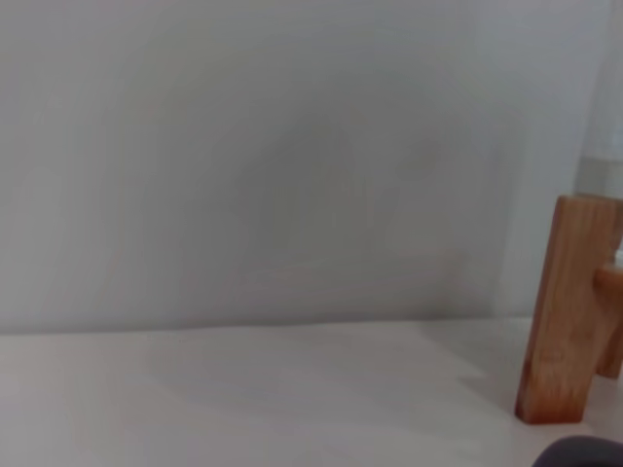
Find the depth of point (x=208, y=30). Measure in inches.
Roughly 16.7 inches.
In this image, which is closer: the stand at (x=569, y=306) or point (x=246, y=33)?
The stand at (x=569, y=306).
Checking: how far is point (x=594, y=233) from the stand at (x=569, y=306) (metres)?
Roughly 0.046 metres.
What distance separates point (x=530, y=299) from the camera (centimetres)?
Roughly 61.8 centimetres.
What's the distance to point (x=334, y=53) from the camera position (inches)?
Roughly 18.4 inches.
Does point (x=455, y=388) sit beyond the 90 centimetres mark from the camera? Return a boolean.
False
